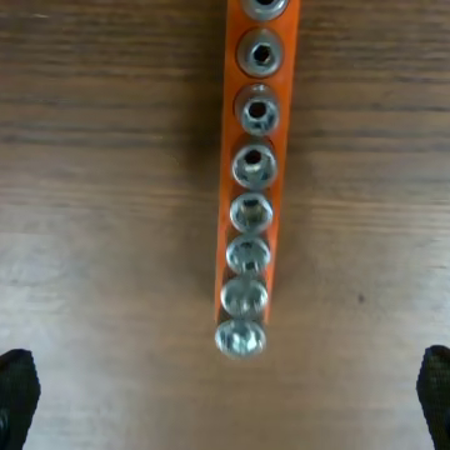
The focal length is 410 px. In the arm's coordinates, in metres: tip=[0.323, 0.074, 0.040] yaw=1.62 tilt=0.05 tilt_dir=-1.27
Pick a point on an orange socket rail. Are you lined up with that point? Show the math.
Orange socket rail: at (261, 19)
Spot straight below the gripper: (233, 300)
Error right in the picture ≈ 0.005 m
Error up in the picture ≈ 0.074 m
Picture right, in the arm's axes = (cos(yaw), sin(yaw)) = (cos(1.62), sin(1.62)) = (-0.049, 0.999)
Picture up, in the arm's axes = (-sin(yaw), cos(yaw)) = (-0.999, -0.049)
Move = error right * picture right + error up * picture up = 0.005 * (-0.049, 0.999) + 0.074 * (-0.999, -0.049) = (-0.074, 0.001) m
Goal = tip + move = (0.323, 0.074) + (-0.074, 0.001) = (0.249, 0.075) m
Length of the move = sqrt((-0.074)^2 + 0.001^2) = 0.074 m
Lined up (within 0.02 m)? 0.074 >= 0.02, so no
